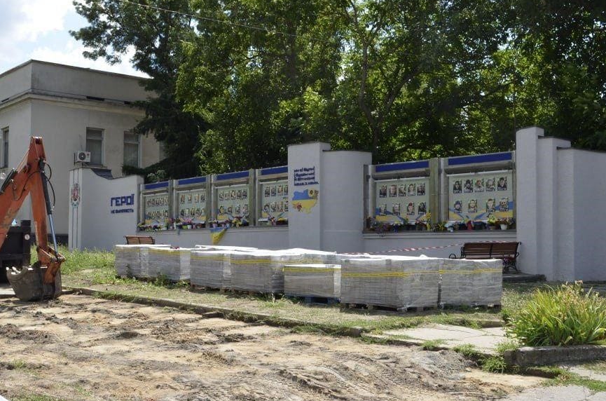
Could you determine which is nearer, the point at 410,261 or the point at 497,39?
the point at 410,261

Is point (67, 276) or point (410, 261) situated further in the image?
point (67, 276)

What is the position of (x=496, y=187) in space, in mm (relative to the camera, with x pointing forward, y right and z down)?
(19407, 4837, -322)

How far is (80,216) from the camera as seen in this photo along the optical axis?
32480 mm

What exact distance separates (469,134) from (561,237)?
1124cm

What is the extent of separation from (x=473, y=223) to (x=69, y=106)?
81.0 ft

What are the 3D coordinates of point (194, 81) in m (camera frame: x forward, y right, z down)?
(31.92, -4.61, -5.04)

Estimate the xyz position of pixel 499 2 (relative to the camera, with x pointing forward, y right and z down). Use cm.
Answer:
(2370, 597, -604)

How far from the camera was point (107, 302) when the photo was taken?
15.4m

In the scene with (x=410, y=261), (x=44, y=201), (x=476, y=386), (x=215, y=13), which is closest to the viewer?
(x=476, y=386)

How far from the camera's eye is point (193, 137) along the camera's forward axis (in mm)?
37686

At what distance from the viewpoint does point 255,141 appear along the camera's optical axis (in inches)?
1316

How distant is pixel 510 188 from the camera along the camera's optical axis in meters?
19.1

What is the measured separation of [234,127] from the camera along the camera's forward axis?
33170 mm

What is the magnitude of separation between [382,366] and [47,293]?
943 cm

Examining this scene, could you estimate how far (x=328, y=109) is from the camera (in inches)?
1058

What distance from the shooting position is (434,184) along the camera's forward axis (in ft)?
67.5

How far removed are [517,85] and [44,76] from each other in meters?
22.6

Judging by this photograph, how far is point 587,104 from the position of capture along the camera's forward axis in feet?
71.5

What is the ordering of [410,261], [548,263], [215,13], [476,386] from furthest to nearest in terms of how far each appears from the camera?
[215,13]
[548,263]
[410,261]
[476,386]

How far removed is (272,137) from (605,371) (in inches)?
1008

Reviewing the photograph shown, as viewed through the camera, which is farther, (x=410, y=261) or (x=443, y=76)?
(x=443, y=76)

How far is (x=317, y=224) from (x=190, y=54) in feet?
42.7
